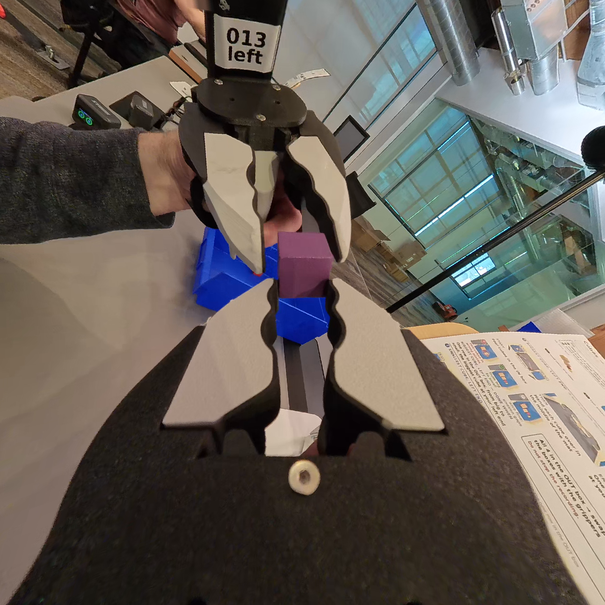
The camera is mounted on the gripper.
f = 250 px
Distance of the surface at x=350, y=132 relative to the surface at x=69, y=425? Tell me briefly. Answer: roughly 6.3 ft
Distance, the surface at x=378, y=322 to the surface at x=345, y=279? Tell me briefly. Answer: About 10.8 ft apart.
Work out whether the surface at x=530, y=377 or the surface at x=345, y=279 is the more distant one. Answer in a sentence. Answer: That's the surface at x=345, y=279.
